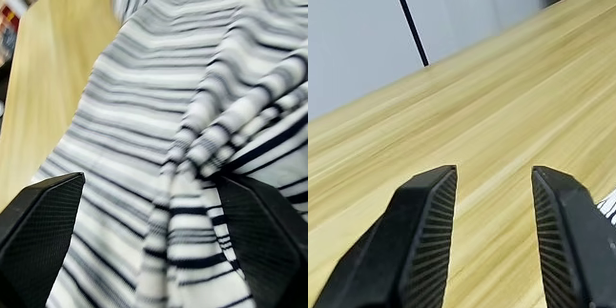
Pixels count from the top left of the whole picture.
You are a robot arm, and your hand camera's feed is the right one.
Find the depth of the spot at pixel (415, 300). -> approximately 6.2 centimetres
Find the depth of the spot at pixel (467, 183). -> approximately 37.8 centimetres
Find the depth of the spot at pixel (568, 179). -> approximately 7.8 centimetres
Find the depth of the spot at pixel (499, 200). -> approximately 33.3 centimetres
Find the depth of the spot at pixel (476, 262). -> approximately 27.7 centimetres
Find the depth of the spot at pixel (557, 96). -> approximately 49.4 centimetres
